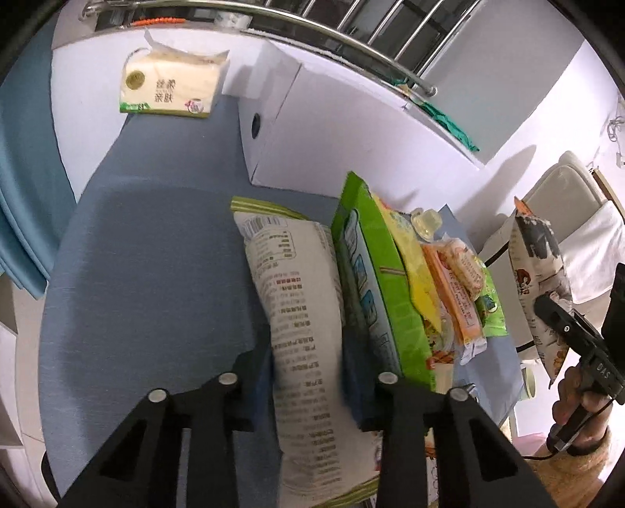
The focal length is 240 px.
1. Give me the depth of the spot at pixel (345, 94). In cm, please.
14.5
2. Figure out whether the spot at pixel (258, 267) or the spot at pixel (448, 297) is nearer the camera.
spot at pixel (258, 267)
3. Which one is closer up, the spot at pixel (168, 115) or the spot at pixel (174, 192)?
spot at pixel (174, 192)
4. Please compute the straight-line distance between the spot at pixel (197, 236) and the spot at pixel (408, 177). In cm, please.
22.8
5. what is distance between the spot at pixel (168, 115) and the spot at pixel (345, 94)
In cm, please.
22.7
